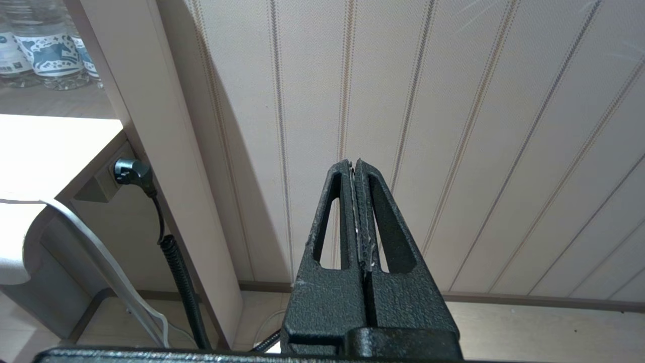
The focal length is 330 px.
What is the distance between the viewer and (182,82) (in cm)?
59.9

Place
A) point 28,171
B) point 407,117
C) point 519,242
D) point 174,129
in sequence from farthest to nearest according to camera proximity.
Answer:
point 519,242, point 407,117, point 174,129, point 28,171

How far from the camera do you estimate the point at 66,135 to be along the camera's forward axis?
1.325 ft

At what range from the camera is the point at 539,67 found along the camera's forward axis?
0.563m

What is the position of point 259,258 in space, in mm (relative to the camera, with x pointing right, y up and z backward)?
(-189, -222, -941)

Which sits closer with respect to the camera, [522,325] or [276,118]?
[276,118]

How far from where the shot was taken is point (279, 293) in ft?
3.370

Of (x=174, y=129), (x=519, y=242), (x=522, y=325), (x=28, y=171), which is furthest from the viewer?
(x=522, y=325)

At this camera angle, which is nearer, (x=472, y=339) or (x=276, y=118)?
(x=276, y=118)

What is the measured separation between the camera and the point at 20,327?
91.0cm

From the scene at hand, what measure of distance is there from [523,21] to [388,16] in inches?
8.69

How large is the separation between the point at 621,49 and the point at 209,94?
0.732 m

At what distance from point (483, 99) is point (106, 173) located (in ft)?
2.035

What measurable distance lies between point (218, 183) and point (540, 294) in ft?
3.338

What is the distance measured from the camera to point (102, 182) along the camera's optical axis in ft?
1.265

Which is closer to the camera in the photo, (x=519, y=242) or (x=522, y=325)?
(x=519, y=242)

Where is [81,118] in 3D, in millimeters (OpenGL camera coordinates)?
(-333, 87, -438)

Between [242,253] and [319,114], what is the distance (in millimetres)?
503

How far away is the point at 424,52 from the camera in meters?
0.552

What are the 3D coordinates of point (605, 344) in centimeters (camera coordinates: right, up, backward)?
(83.2, -48.0, -94.2)

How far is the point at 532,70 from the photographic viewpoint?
0.567 m

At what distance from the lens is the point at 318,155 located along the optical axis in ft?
2.292

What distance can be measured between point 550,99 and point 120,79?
2.317 ft
